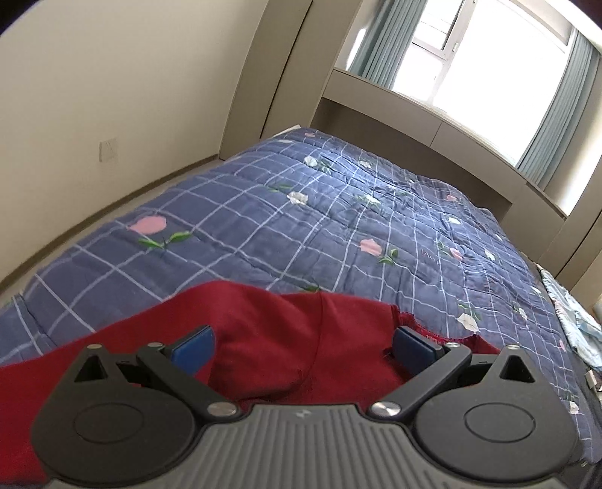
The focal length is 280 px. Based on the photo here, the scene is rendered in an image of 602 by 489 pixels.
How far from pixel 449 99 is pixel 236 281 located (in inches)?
82.05

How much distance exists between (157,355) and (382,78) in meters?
2.086

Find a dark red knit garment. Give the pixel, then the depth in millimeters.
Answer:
(271, 339), 254 millimeters

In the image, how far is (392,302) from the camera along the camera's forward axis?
0.381m

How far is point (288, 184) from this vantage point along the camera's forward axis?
0.556m

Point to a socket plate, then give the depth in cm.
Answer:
[108,149], 86.6 cm

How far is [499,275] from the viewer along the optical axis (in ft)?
1.936

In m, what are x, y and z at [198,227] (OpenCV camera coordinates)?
(-0.140, -0.044, 0.352)

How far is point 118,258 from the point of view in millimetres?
257

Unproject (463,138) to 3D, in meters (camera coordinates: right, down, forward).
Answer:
(0.932, -0.711, 1.321)

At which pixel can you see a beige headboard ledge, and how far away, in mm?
[414, 113], 1345 mm

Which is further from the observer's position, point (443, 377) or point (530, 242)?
point (530, 242)

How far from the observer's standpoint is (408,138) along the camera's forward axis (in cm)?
155.3

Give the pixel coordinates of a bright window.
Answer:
(489, 56)

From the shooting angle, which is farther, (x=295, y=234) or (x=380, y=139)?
(x=380, y=139)

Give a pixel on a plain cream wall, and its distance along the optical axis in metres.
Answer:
(132, 94), 0.821 metres

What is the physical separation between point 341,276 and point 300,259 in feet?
0.203

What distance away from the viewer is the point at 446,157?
1.415 m

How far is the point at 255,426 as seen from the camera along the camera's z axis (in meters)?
0.054

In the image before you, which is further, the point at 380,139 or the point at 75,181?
the point at 380,139

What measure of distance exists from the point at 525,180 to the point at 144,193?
7.248 ft

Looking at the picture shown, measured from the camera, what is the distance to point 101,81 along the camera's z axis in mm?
637
